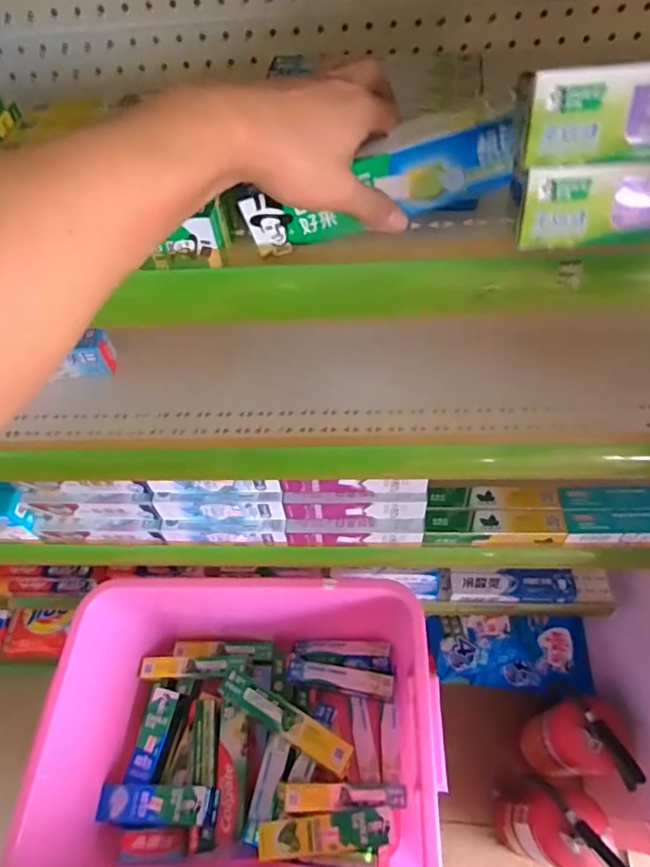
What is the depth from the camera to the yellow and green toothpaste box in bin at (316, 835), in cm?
74.3
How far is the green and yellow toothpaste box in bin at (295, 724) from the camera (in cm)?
82.4
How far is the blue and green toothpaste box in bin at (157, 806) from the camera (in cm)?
78.5
